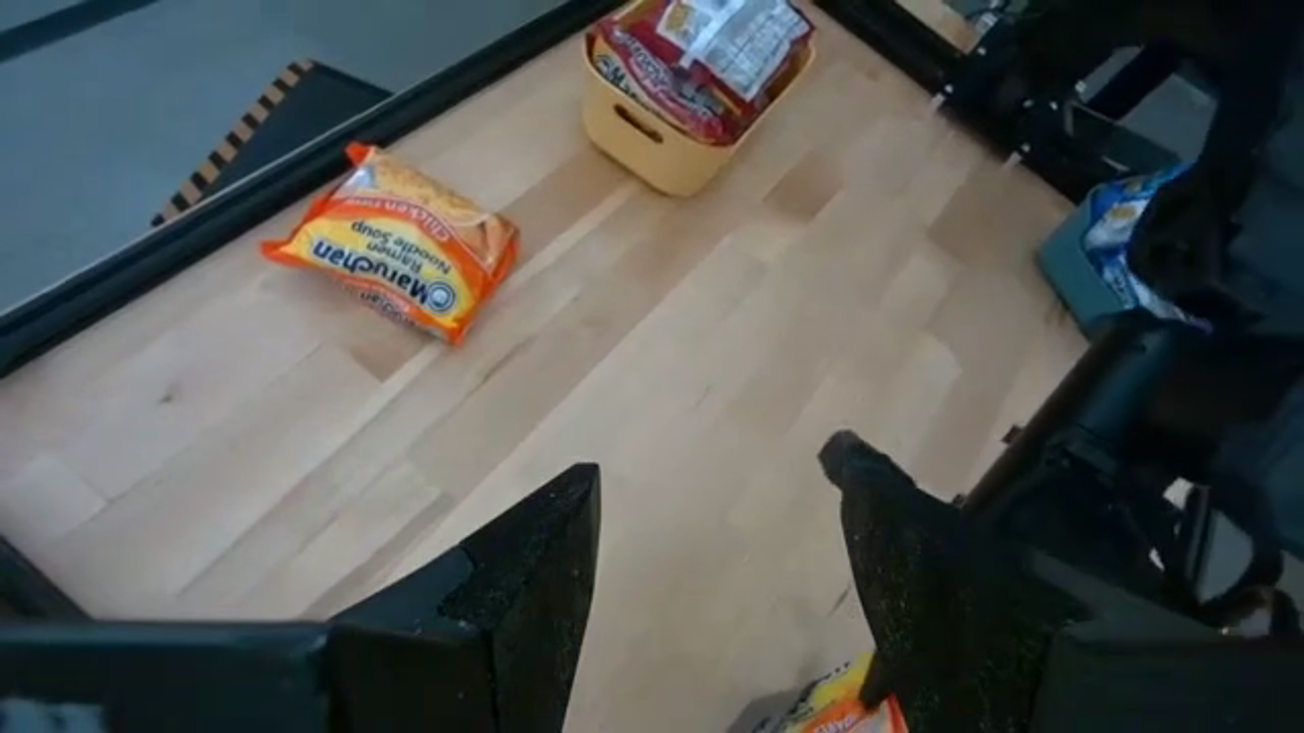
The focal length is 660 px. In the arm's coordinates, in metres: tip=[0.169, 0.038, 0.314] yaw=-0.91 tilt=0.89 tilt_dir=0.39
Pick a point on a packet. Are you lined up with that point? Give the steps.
Packet: pixel (410, 245)
Going straight down, the gripper lands at: (506, 660)
Offset right in the picture ≈ -0.093 m
Offset up in the picture ≈ 0.246 m
Picture right, in the arm's axes = (cos(yaw), sin(yaw)) = (cos(-0.91), sin(-0.91)) = (0.614, -0.790)
Picture up, in the arm's axes = (-sin(yaw), cos(yaw)) = (0.790, 0.614)
Move = offset right * picture right + offset up * picture up = -0.093 * (0.614, -0.790) + 0.246 * (0.790, 0.614) = (0.137, 0.225) m
Target = tip + move = (0.169, 0.038) + (0.137, 0.225) = (0.306, 0.263) m
Length of the move = sqrt(0.137^2 + 0.225^2) = 0.263 m
Lined up (within 0.02 m)? 0.263 >= 0.02, so no
